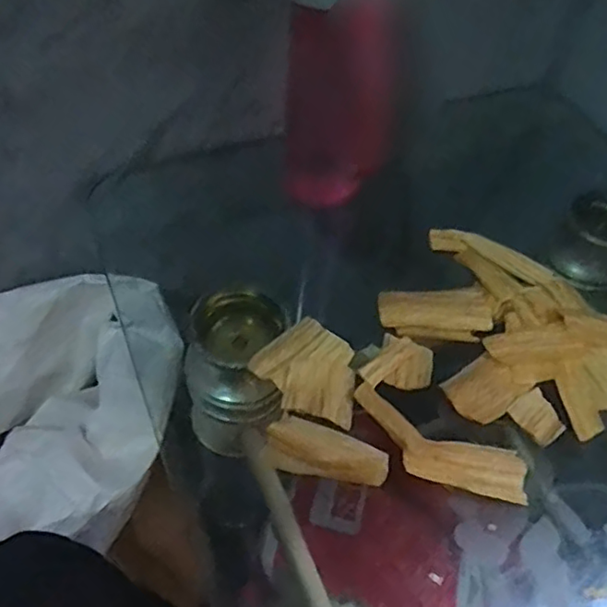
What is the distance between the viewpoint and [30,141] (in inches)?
18.82

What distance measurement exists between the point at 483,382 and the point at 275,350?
140 mm

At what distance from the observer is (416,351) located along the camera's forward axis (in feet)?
1.344

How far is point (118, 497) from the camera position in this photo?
46.3cm

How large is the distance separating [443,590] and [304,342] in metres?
0.298

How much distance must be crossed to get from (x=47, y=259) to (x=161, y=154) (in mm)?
141

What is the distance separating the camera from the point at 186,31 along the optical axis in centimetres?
46.4

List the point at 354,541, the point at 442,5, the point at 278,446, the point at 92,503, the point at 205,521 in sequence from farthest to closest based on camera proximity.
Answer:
the point at 205,521 → the point at 354,541 → the point at 442,5 → the point at 92,503 → the point at 278,446

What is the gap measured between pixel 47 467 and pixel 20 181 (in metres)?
0.228

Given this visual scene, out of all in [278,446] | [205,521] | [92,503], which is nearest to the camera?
[278,446]

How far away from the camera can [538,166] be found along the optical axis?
0.644 metres

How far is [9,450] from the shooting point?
45.5cm

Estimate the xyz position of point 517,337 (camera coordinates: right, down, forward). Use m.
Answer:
(0.148, 0.023, 0.424)

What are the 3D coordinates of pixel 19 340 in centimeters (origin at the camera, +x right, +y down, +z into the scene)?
(-25.3, 3.3, 54.6)

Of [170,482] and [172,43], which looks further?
[170,482]

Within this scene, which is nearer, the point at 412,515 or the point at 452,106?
the point at 412,515

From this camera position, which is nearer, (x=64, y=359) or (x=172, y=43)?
(x=172, y=43)

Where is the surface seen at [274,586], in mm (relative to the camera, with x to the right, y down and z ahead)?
(-26, 251, 544)

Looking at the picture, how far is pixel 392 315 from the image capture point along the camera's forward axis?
0.431m

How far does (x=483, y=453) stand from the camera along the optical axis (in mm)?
364

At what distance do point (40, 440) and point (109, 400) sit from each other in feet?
0.188

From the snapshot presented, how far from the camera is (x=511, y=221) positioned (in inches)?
26.78

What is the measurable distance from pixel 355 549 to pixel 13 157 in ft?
1.497
